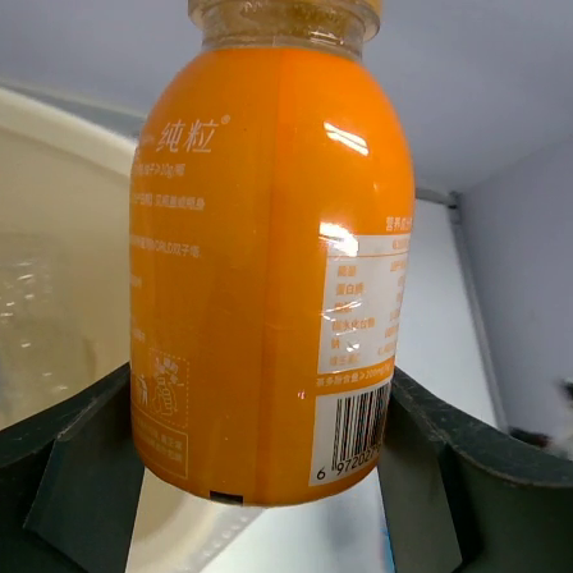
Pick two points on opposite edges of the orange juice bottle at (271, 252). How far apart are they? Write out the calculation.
Real size ≈ 5.6 cm
Endpoints: (131, 252), (407, 252)
Apparent size = 407 - 131 = 276 px
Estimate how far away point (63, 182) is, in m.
0.252
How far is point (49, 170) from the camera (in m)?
0.246
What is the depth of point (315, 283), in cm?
8.9
